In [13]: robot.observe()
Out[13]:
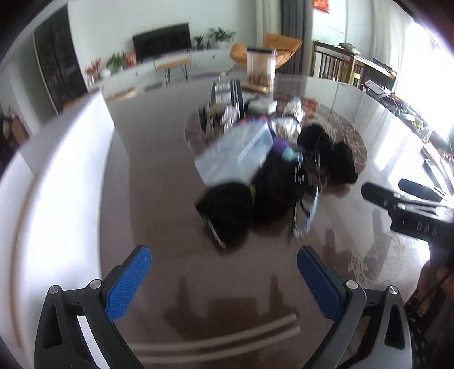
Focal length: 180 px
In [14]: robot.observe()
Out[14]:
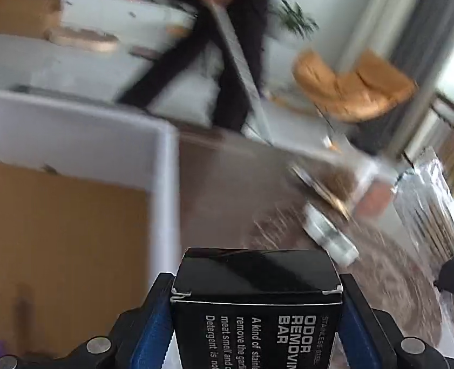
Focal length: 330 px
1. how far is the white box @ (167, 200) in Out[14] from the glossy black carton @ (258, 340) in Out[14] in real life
Approx. 22.5 cm
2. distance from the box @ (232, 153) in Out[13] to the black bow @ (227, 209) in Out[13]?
Approx. 7.0 cm
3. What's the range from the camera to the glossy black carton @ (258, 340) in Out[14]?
Approx. 9.4 cm
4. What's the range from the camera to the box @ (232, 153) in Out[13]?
Approx. 18.2 cm
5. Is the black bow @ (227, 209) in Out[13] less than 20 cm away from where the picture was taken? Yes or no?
Yes
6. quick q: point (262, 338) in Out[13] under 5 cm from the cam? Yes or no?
No
